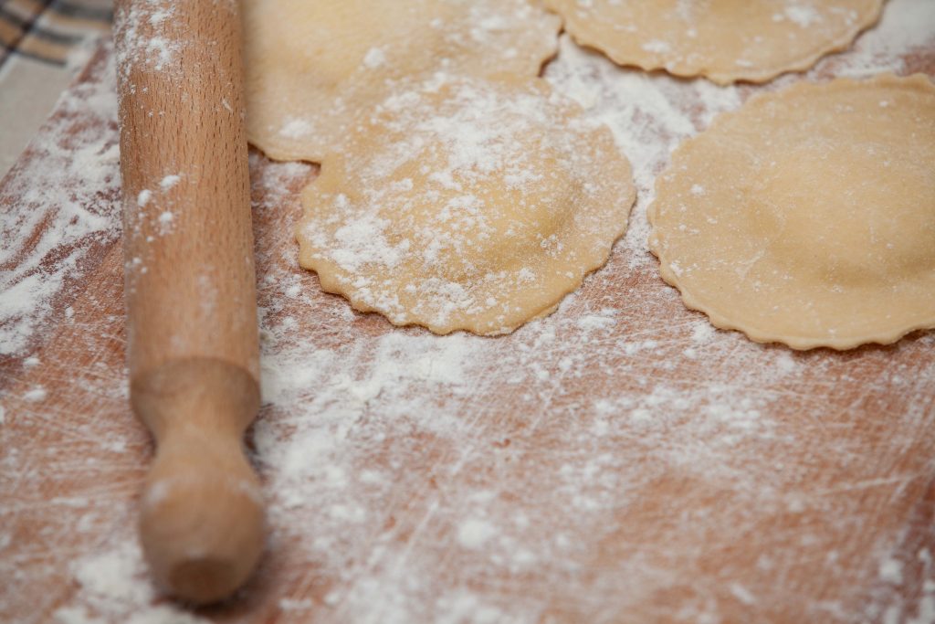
width of the beige dough near <466, 205> in scene = 3.9 inches.
depth at the beige dough near <466, 205> = 15.6 inches.
